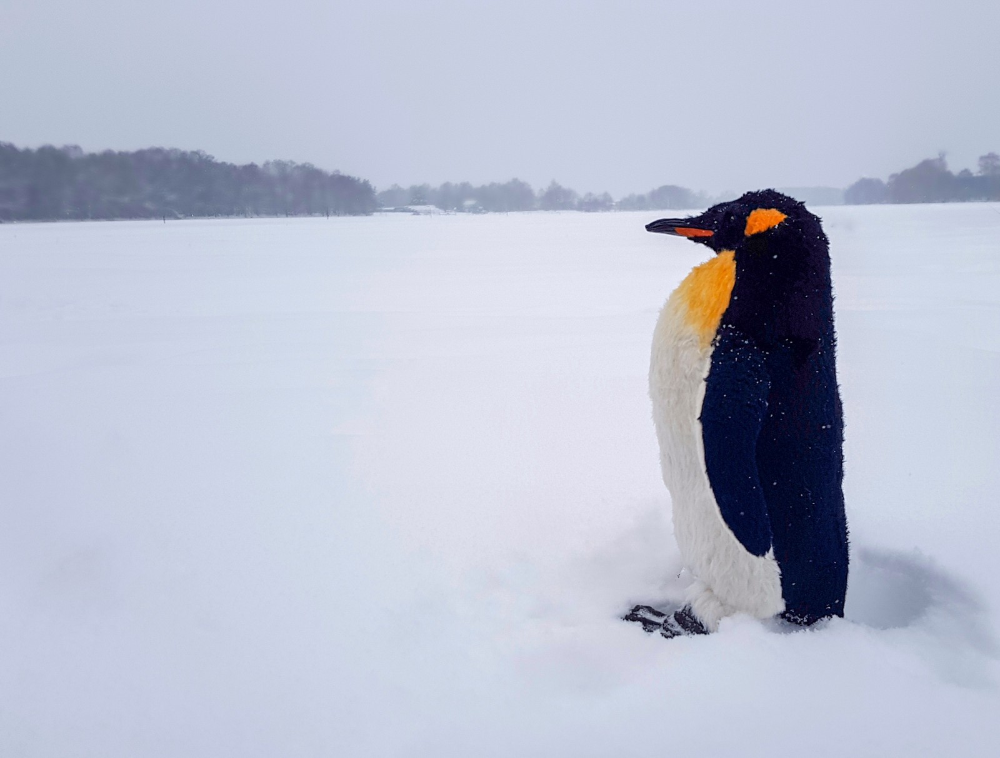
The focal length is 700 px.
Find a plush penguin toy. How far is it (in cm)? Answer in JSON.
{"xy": [751, 418], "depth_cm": 92.7}
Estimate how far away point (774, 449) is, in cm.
96.3
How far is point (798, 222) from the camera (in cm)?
94.2
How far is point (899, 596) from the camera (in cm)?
116.2
